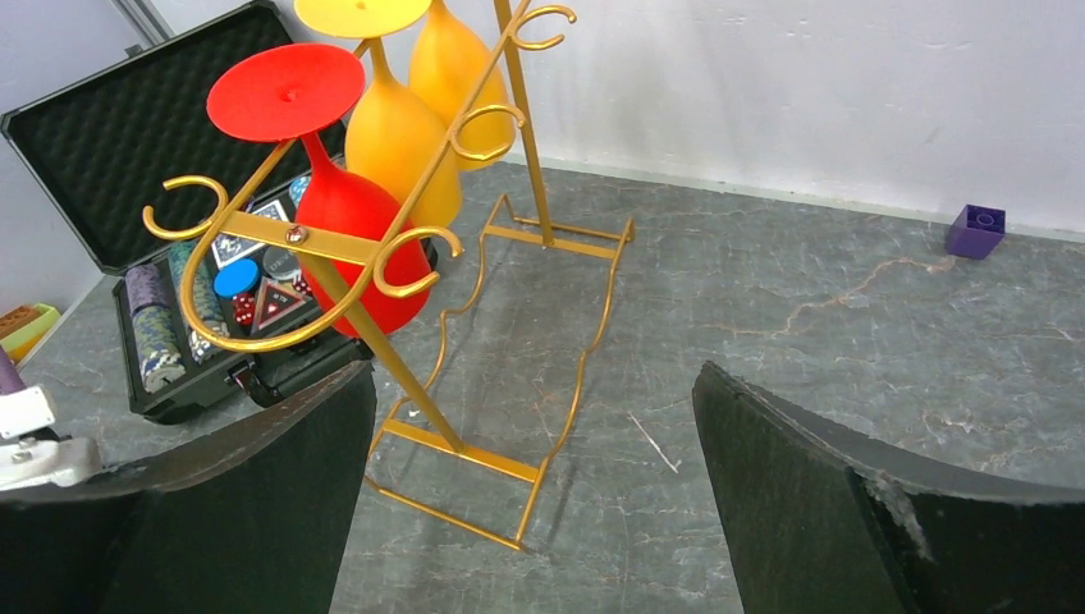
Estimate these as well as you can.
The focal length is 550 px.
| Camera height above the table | 49.0 cm. |
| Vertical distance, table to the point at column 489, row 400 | 0.0 cm. |
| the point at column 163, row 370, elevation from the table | 6.5 cm. |
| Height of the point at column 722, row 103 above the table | 9.2 cm. |
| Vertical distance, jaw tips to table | 35.7 cm. |
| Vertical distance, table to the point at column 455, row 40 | 27.1 cm. |
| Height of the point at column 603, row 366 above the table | 0.0 cm. |
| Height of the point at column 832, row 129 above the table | 7.6 cm. |
